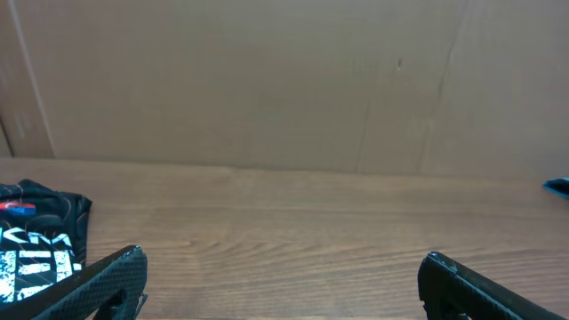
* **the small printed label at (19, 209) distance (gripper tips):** 384 millimeters
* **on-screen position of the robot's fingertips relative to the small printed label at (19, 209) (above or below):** below
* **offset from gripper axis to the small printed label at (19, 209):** left by 305 millimeters / down by 122 millimeters
